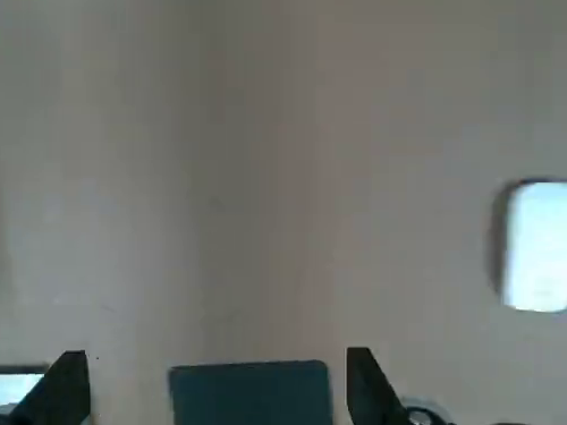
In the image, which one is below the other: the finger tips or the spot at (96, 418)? the spot at (96, 418)
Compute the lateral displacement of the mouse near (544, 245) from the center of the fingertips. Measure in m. 0.257 meters to the right
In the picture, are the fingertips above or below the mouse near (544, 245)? below
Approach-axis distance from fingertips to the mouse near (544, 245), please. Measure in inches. approximately 8.2 inches
